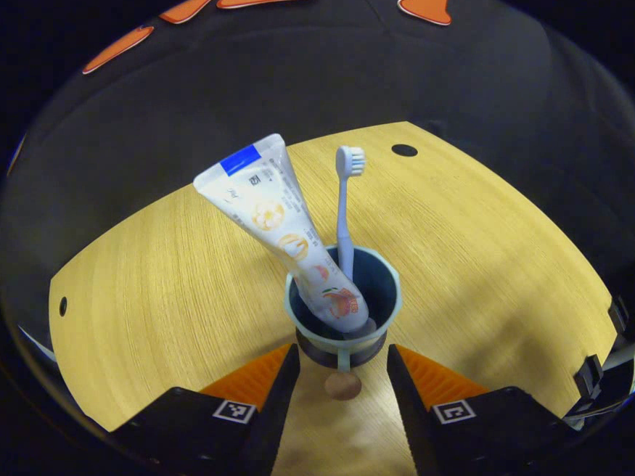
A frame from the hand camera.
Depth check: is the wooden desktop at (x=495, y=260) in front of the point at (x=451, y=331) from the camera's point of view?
No.
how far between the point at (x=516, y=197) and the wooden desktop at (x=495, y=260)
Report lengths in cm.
20.2 centimetres.
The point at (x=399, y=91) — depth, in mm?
426 millimetres.
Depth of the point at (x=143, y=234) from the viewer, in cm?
30.4 centimetres.
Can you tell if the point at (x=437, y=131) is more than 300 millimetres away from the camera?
Yes.
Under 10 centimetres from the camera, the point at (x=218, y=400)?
Yes.
